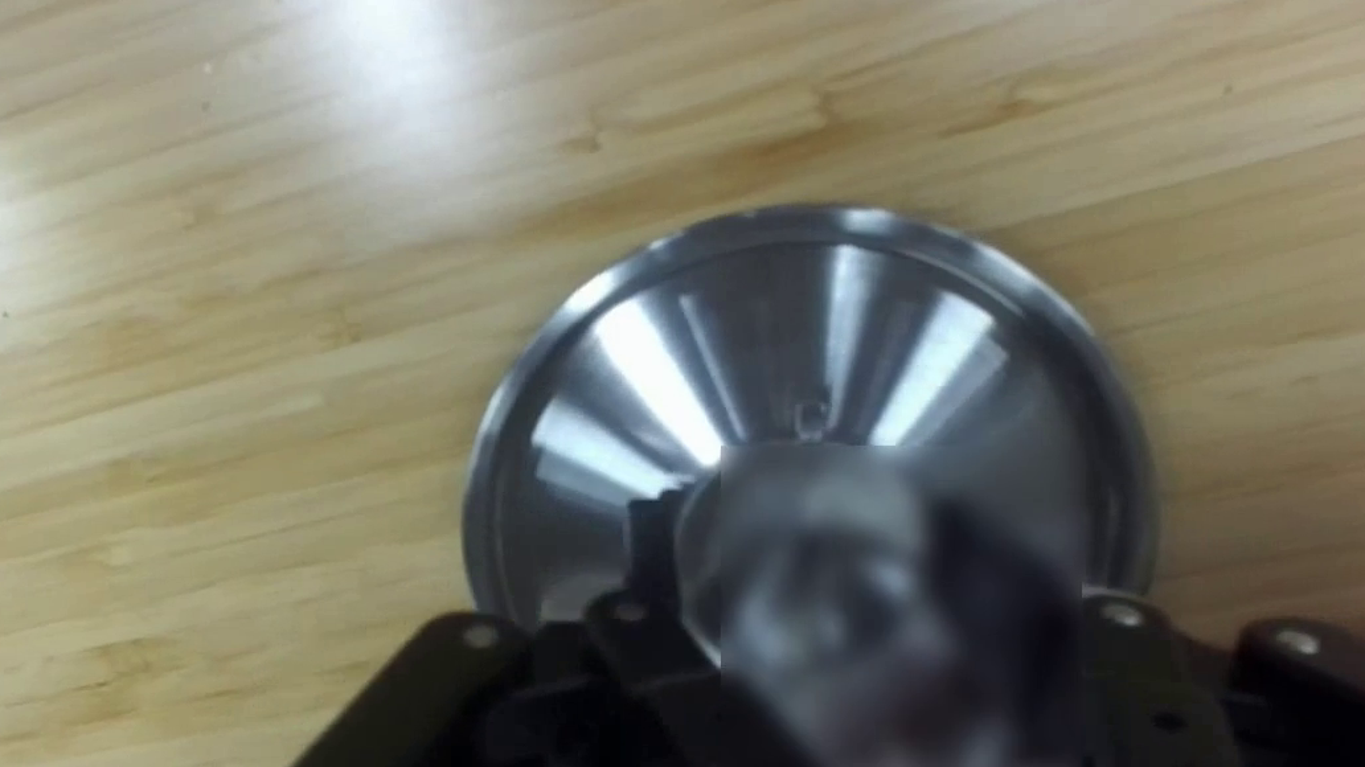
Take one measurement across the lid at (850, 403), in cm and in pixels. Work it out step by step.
True size ≈ 11.1 cm
Endpoints: (478, 427), (1121, 387)
Size in pixels = √((1121 − 478)² + (427 − 387)²) = 644 px
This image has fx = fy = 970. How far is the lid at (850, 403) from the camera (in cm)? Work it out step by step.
Depth = focal length × true size / size in pixels = 970 × 11.1 / 644 = 16.7 cm
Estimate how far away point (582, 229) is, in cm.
17.2
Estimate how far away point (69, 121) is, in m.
0.172
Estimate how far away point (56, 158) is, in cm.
17.4
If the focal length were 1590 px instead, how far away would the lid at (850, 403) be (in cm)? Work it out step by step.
Depth = focal length × true size / size in pixels = 1590 × 11.1 / 644 = 27.4 cm
